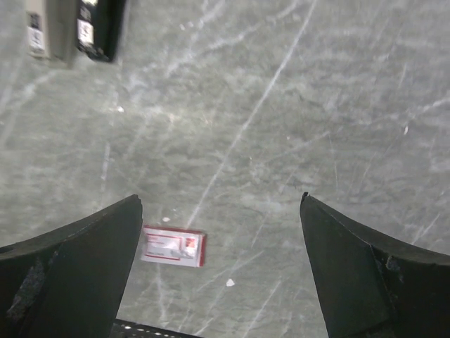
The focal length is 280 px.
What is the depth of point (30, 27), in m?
0.298
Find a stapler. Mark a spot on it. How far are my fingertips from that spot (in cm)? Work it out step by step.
Where the fingertips would meet: at (220, 202), depth ≈ 14.9 cm
Stapler: at (100, 17), depth ≈ 29.9 cm
Ahead = object depth − fingertip depth = 29.9 − 14.9 = 15.0 cm
Right of the fingertips ≈ -13.6 cm
Down from the fingertips ≈ -18.2 cm
Distance = √(ahead² + right² + down²) = √(15.0² + (-13.6)² + (-18.2)²) = 27.2 cm
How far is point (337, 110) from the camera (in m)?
0.310
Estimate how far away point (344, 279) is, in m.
0.093
